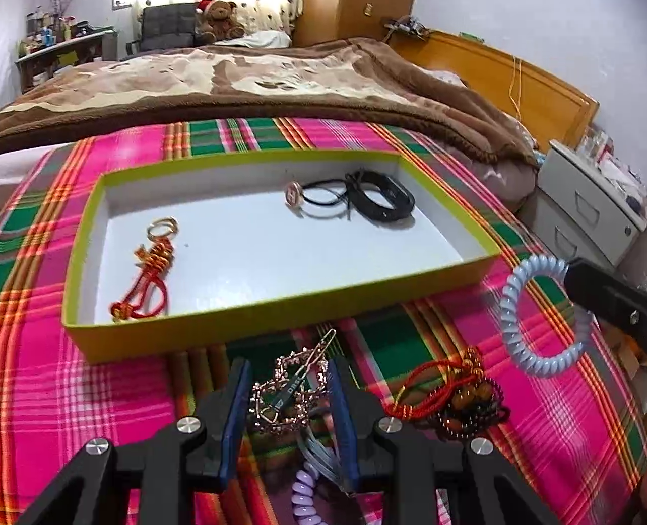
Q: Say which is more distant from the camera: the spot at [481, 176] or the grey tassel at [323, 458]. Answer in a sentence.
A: The spot at [481, 176] is farther.
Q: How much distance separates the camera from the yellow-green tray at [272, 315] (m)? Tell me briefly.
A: Estimated at 0.144 meters.
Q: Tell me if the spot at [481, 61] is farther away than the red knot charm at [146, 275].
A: yes
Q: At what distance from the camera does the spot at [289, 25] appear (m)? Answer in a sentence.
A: The depth is 1.985 meters.
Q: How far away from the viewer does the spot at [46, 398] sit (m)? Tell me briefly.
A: 0.097 meters from the camera.
